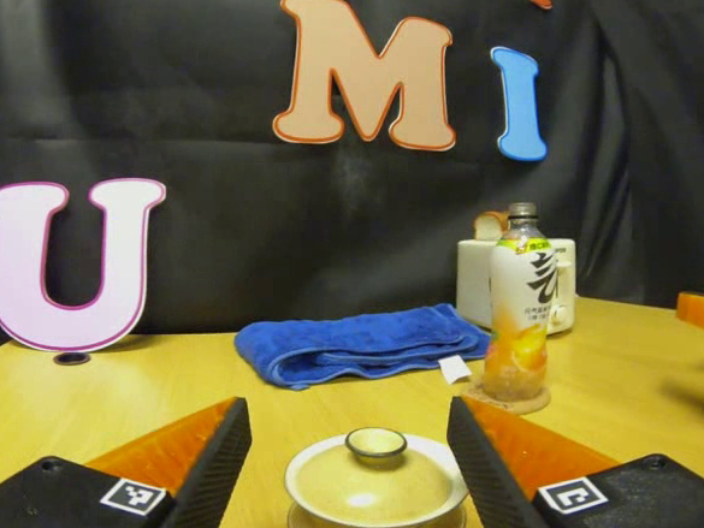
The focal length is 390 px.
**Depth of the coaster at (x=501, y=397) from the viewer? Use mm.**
around 345 mm

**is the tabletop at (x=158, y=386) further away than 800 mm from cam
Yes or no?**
no

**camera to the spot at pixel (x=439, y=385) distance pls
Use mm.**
around 406 mm

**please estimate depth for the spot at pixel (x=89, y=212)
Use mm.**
around 545 mm

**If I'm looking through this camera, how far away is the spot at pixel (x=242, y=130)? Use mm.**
around 623 mm

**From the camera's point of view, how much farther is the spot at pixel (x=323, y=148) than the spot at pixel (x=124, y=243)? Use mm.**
around 119 mm

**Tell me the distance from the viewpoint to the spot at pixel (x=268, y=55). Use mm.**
around 615 mm

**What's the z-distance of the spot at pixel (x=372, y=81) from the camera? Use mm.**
around 692 mm

